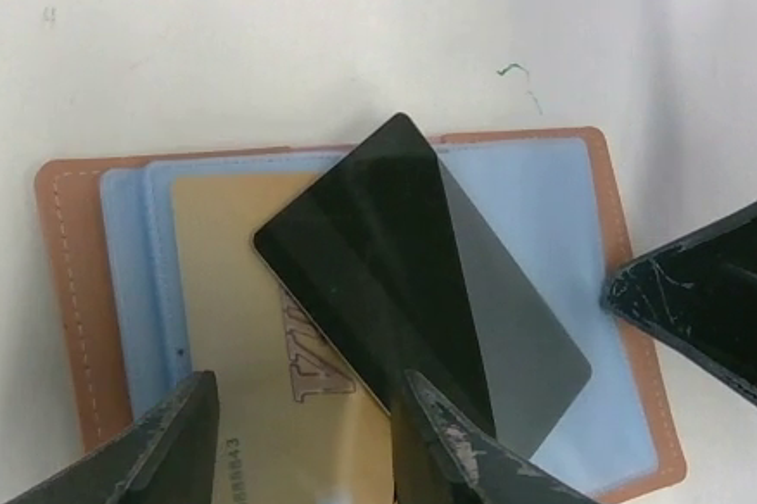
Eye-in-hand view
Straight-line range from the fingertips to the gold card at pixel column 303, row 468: 2.2 cm.
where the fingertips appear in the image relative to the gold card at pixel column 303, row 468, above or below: Above.
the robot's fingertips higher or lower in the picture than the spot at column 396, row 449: Higher.
